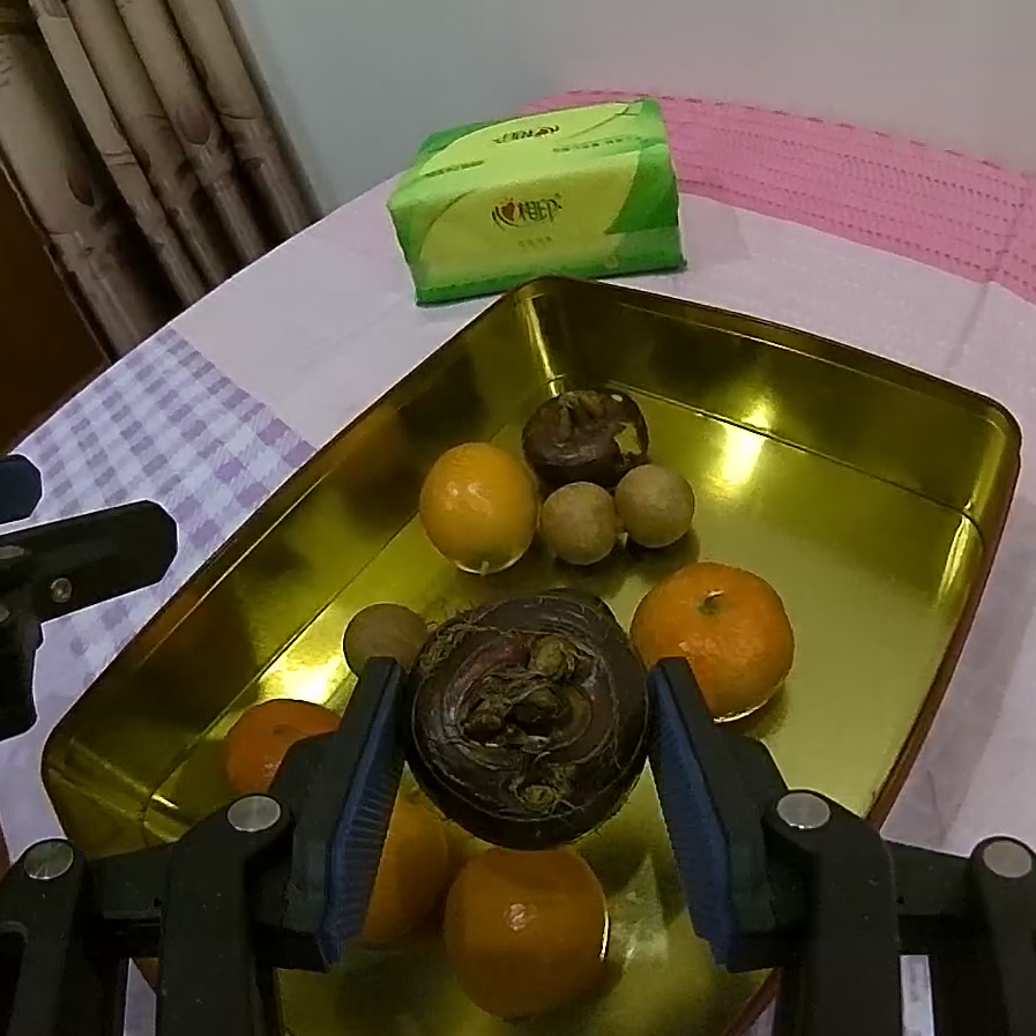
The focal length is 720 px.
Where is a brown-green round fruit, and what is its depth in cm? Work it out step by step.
Position in the image: (576, 515)
Edge pixels: (579, 483), (579, 564)
Apparent size = 564 - 483 = 81 px
Physical size ≈ 2.4 cm
Distance from the camera = focal length · physical size / apparent size = 720 · 2.4 / 81 = 21.3 cm
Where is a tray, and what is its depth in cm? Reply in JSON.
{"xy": [852, 478], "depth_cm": 21.7}
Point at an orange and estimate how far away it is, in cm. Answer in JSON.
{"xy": [717, 619], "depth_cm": 16.2}
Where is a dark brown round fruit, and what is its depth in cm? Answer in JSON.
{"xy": [526, 718], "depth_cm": 10.3}
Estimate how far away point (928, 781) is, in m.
0.150
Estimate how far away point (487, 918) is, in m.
0.130
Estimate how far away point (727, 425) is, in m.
0.244
